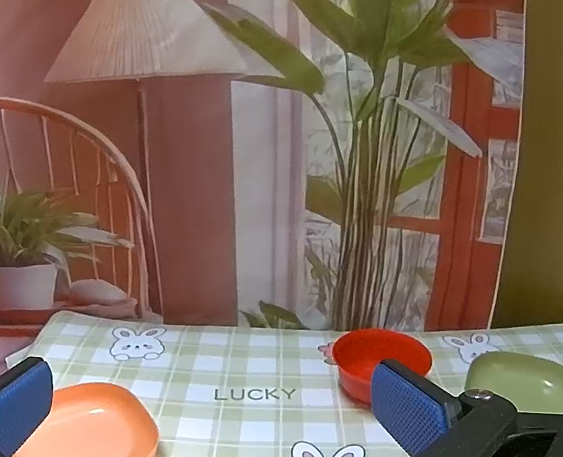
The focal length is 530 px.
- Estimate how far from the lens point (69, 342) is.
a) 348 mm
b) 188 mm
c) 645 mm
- c
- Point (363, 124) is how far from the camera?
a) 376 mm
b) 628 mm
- b
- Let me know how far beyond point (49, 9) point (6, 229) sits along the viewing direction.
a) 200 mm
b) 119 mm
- b
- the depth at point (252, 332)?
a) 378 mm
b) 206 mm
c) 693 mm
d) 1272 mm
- c
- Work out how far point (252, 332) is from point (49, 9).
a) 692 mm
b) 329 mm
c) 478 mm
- c
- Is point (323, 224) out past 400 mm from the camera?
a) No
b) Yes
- b
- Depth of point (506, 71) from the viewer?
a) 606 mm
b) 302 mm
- a
